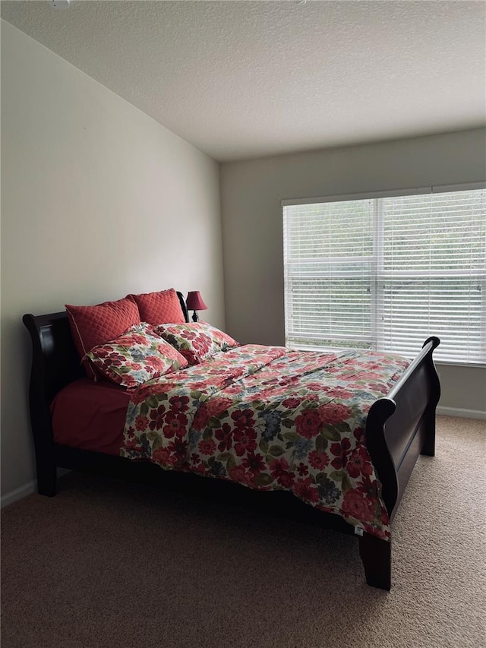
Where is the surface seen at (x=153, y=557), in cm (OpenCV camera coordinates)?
(-42, 111, 202)

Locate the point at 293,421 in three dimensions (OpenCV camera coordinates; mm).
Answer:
(231, 444, 1940)

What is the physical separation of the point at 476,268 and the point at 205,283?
2.61 m

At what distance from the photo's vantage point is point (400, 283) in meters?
4.14

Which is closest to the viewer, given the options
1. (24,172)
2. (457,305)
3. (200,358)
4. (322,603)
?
(322,603)

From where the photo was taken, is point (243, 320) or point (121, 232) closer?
point (121, 232)

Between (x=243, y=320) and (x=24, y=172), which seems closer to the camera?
(x=24, y=172)

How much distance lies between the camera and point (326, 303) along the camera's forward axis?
14.8ft

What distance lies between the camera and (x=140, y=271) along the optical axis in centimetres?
354

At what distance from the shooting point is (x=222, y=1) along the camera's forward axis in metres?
2.14

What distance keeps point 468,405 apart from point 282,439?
2.75 m

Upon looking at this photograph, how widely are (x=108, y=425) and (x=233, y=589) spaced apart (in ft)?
3.42

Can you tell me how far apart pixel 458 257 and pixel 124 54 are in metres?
3.15

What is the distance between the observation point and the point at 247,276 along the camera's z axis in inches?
190

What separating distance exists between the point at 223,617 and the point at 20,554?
42.3 inches

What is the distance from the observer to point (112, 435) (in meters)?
2.32

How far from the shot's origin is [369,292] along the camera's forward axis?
430cm

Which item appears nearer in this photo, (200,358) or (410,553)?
(410,553)

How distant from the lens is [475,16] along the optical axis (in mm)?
2256

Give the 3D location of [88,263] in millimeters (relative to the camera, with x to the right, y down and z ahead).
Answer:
(-1094, -425, 3010)

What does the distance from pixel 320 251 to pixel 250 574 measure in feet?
10.8

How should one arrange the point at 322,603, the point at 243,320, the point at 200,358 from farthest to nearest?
1. the point at 243,320
2. the point at 200,358
3. the point at 322,603

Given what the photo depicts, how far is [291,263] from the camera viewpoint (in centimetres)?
462
